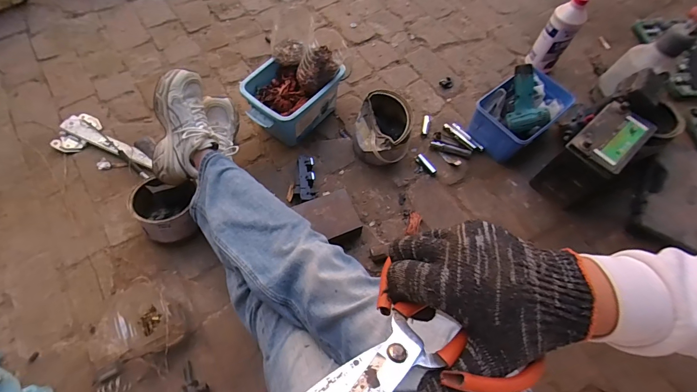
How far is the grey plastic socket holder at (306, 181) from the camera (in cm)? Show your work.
Edges: (306, 155), (307, 200)
Physical size ≈ 12.3 cm
Size in the image = √((307 - 306)² + (200 - 155)²) = 45 px
Focal length ≈ 340 px
Depth = focal length × physical size / size in the image = 340 × 12.3 / 45 = 92.9 cm
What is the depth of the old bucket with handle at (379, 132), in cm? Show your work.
Edges: (382, 89), (382, 165)
Physical size ≈ 20.8 cm
Size in the image = 165 - 89 = 76 px
Depth = focal length × physical size / size in the image = 340 × 20.8 / 76 = 93.1 cm
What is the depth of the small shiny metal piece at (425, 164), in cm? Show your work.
Edges: (417, 155), (435, 174)
Physical size ≈ 7.6 cm
Size in the image = √((435 - 417)² + (174 - 155)²) = 26 px
Depth = focal length × physical size / size in the image = 340 × 7.6 / 26 = 99.4 cm
